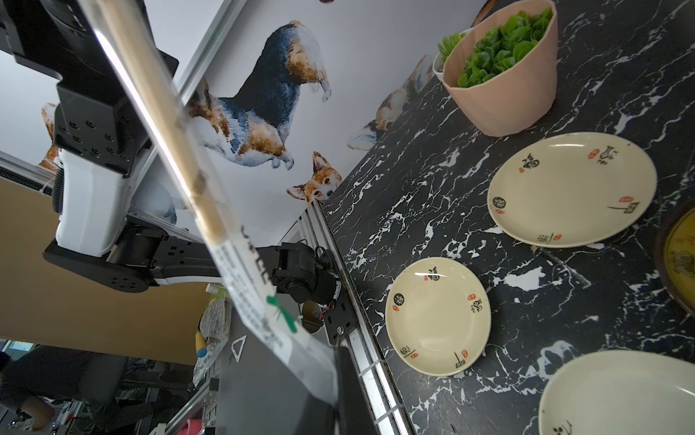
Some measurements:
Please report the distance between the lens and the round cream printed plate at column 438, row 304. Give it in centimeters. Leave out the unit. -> 35.3
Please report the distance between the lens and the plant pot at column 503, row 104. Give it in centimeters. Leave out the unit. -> 33.2
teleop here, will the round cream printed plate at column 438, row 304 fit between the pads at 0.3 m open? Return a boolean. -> True
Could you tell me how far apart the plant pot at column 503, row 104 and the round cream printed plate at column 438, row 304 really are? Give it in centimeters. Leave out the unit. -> 27.4
